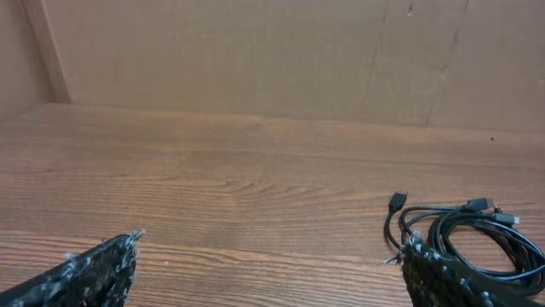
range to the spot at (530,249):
11.7 in.
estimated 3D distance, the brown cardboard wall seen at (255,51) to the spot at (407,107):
13.7 in.
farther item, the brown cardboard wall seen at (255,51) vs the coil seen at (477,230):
The brown cardboard wall.
